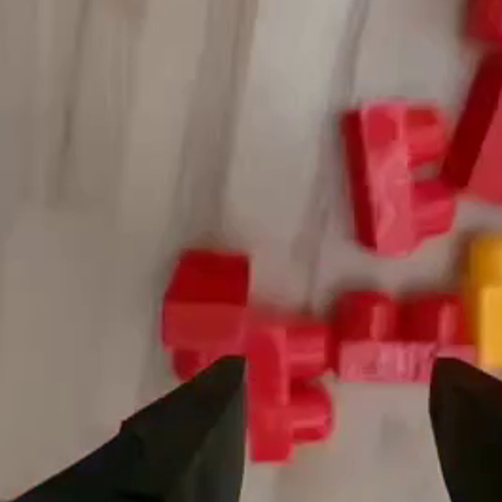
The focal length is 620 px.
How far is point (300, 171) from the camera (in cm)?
28.1
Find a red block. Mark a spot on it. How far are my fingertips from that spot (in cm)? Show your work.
Where the fingertips would meet: at (348, 376), depth ≈ 10.9 cm
Red block: at (393, 336), depth ≈ 27.2 cm
Forward = object depth - fingertip depth = 27.2 - 10.9 = 16.3 cm
Right of the fingertips ≈ 3.6 cm
Down from the fingertips ≈ 1.0 cm
Straight-line distance = √(forward² + right² + down²) = √(16.3² + 3.6² + 1.0²) = 16.7 cm
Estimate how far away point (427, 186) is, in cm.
26.4
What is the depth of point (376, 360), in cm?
26.9
